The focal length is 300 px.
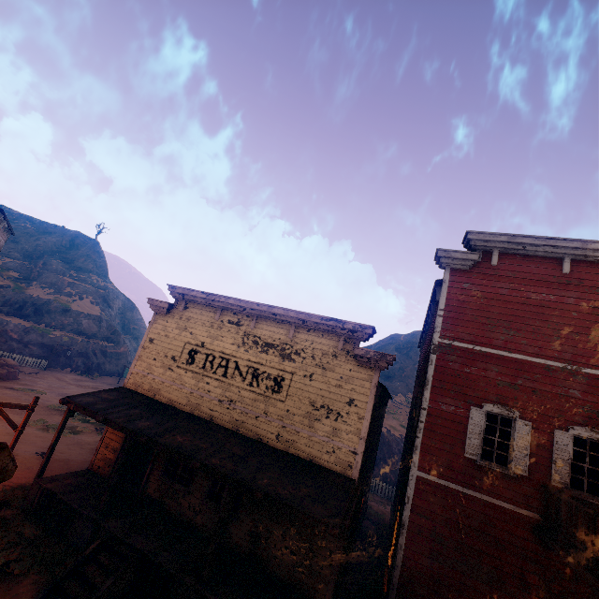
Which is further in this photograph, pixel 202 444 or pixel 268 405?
pixel 268 405

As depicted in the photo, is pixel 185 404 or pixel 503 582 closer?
pixel 503 582

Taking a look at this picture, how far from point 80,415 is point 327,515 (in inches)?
850

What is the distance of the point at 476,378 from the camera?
9.04m

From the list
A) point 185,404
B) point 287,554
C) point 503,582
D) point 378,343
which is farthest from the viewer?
point 378,343

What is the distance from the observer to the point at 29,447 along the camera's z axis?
1428 centimetres

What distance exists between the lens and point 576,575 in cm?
710

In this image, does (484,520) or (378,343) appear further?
(378,343)

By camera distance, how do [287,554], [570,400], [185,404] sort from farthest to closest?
[185,404]
[287,554]
[570,400]

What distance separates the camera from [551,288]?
923 cm

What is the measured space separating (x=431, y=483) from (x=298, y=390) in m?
4.73

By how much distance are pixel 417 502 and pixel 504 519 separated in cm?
208

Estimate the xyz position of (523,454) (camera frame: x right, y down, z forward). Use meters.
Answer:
(6.04, 4.17, 8.07)

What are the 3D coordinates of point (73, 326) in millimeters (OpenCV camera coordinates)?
(-28796, 3398, 38156)

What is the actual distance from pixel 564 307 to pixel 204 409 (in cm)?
1236

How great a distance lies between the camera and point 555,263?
9438 millimetres

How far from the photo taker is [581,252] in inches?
360

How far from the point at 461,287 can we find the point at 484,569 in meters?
7.67

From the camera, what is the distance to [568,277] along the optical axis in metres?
9.20

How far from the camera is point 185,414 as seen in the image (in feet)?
36.7

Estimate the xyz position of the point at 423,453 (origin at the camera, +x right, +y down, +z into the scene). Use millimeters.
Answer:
(3646, 4526, 8805)

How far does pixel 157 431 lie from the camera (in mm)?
9391

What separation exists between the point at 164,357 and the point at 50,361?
27480 mm
